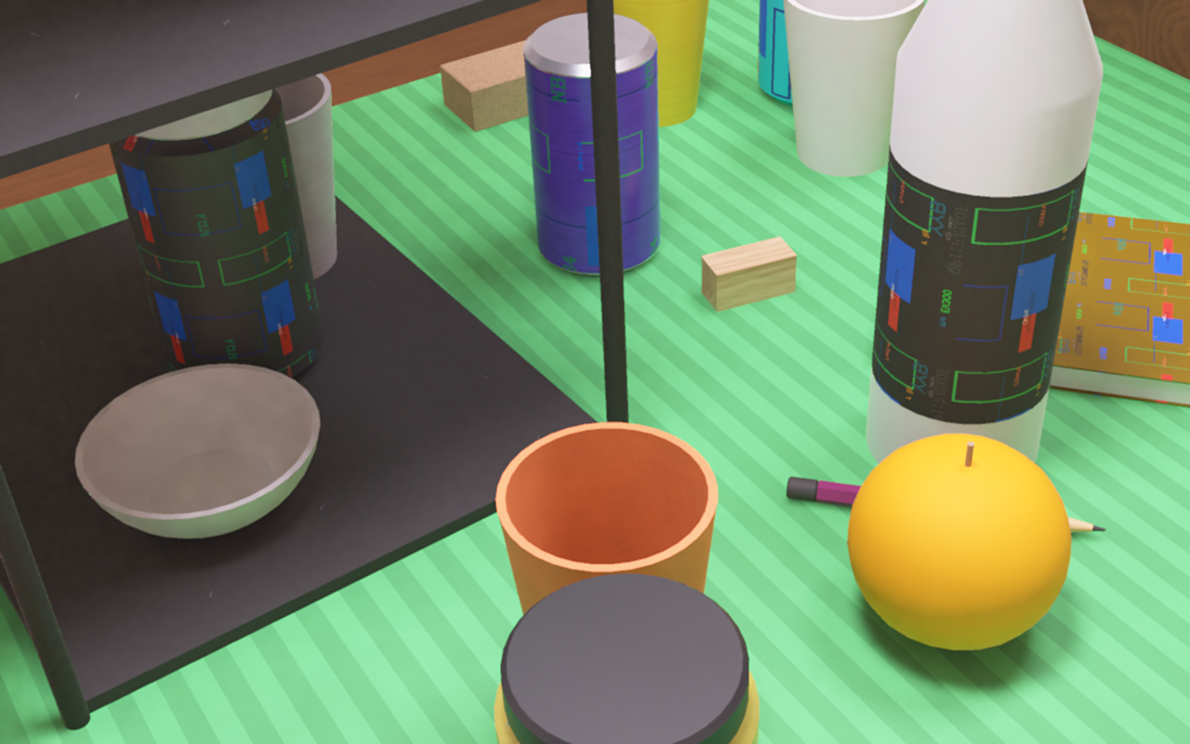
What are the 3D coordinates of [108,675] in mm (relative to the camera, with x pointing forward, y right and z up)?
(604, -188, -117)

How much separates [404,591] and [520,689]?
212 millimetres

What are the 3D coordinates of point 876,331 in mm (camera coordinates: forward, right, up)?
(667, 120, 17)

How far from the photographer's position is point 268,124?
67.3 centimetres

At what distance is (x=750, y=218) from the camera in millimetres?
860

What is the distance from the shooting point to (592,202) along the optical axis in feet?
2.586

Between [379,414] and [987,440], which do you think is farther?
[379,414]

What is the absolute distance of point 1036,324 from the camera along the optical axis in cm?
62.6

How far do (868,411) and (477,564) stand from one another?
188mm

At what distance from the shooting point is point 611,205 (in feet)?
2.044

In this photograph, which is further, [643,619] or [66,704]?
[66,704]

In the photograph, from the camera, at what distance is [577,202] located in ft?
2.591

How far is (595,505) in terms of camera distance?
1.854ft

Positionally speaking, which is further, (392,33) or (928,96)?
(928,96)

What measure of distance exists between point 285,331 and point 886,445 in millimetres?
279

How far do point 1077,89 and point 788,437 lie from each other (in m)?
0.214

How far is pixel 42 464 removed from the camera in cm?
70.7
